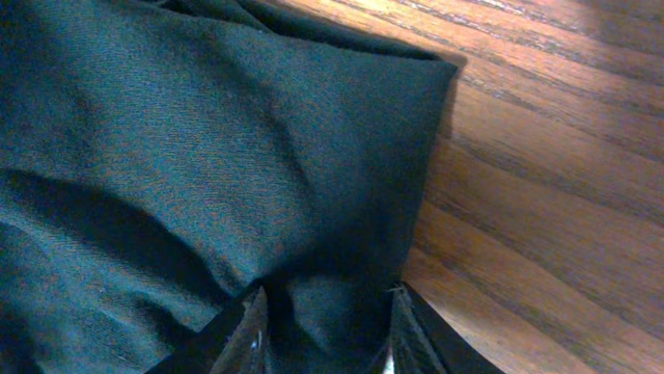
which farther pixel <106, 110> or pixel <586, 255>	Pixel <106, 110>.
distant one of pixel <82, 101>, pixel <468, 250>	Pixel <82, 101>.
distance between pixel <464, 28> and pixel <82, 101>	5.1 inches.
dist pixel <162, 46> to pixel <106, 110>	1.3 inches.
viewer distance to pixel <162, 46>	4.2 inches.
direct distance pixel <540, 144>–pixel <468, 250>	1.4 inches.
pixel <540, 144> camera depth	3.5 inches.
